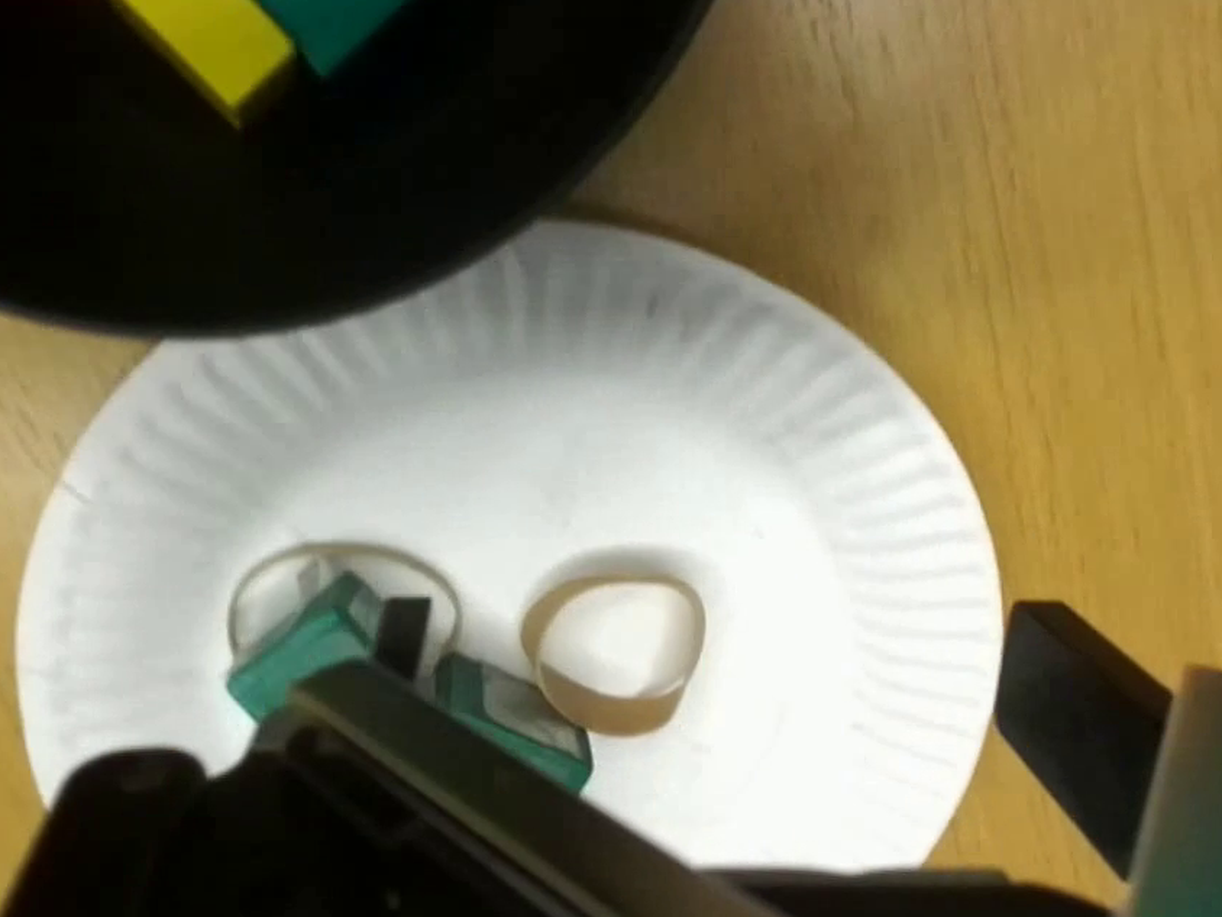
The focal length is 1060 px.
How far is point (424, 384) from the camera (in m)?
0.233
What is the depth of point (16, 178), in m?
0.196
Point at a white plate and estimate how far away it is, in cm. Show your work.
Pixel: (902, 483)
Edge pixels: (52, 491), (998, 575)
Size in pixels = sqrt((998 - 52)**2 + (575 - 491)**2) = 950 px
Physical size ~ 21.9 cm
Distance = focal length * physical size / size in pixels = 1060 * 21.9 / 950 = 24.4 cm
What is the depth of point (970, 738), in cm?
27.1
